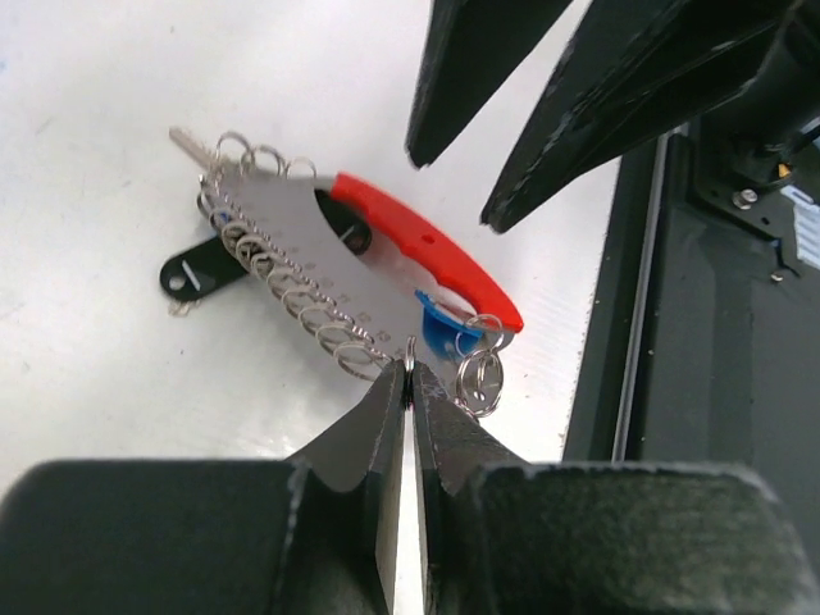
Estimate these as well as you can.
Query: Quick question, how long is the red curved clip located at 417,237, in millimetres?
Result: 107 millimetres.
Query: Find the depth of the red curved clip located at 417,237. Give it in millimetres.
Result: 216 millimetres.
